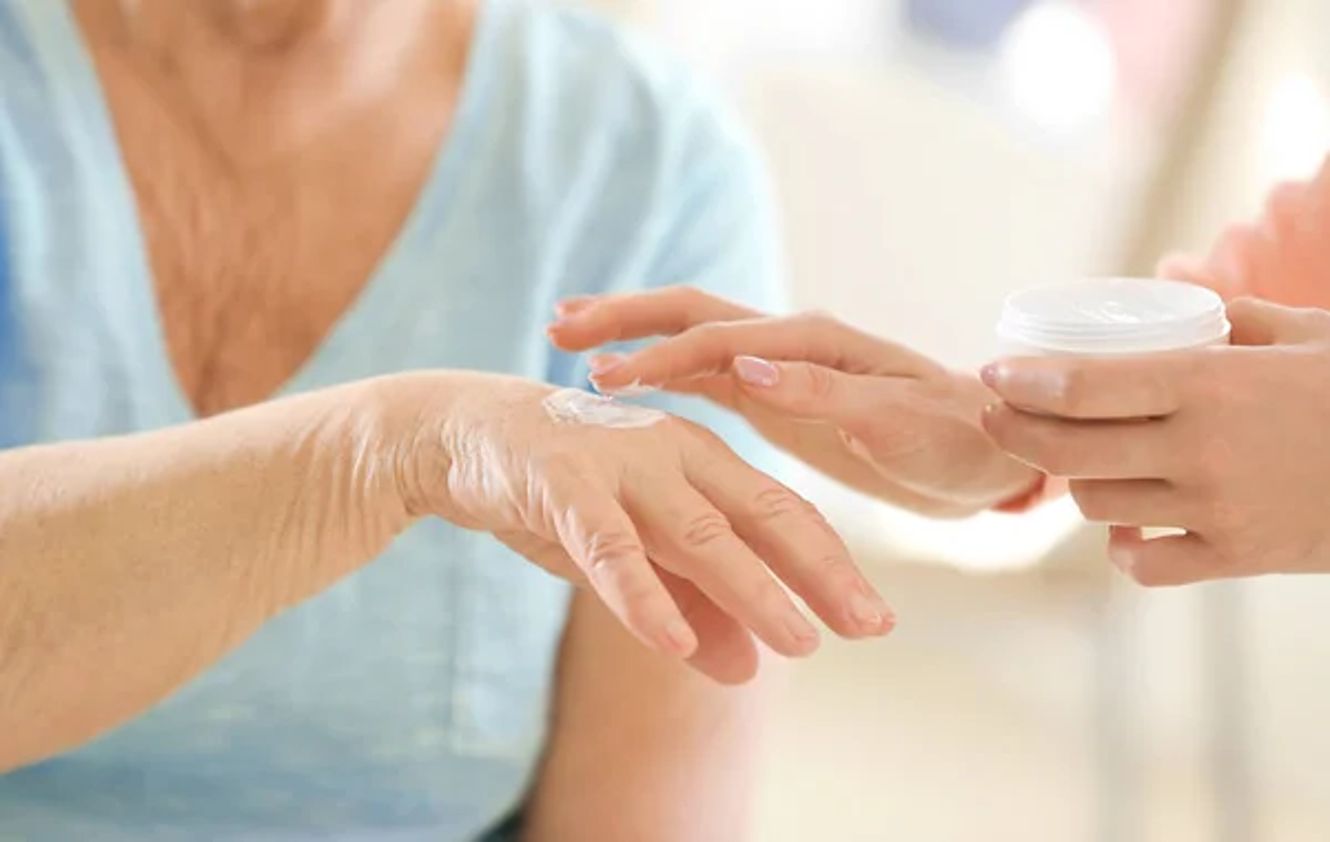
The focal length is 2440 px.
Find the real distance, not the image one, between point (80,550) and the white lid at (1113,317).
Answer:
36.5 centimetres
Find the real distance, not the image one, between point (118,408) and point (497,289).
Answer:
16.3 centimetres
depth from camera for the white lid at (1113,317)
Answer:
75.7 centimetres
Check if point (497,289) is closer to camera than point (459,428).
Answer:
Nope
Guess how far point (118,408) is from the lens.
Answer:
97.2 centimetres
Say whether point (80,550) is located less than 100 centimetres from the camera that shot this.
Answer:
Yep
